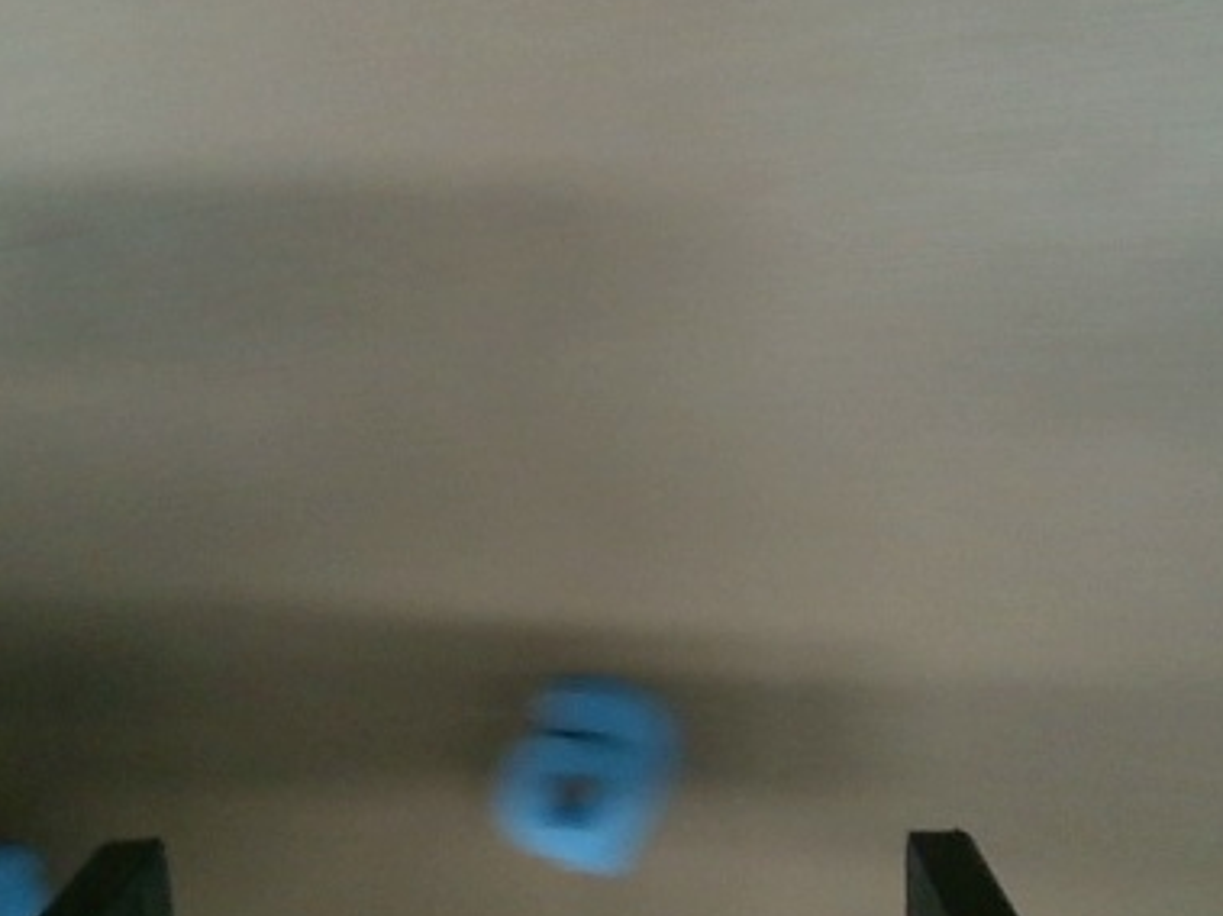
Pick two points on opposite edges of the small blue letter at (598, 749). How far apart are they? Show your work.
Actual size ~ 3.5 cm
Endpoints: (549, 862), (627, 686)
Apparent size = sqrt((627 - 549)**2 + (862 - 686)**2) = 193 px
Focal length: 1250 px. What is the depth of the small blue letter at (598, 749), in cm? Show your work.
Distance = focal length * actual size / apparent size = 1250 * 3.5 / 193 = 22.7 cm
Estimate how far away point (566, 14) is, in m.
0.208
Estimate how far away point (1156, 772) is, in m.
0.224
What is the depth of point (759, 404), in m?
0.217
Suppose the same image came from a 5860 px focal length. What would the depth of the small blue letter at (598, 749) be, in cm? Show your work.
Distance = focal length * actual size / apparent size = 5860 * 3.5 / 193 = 106.3 cm
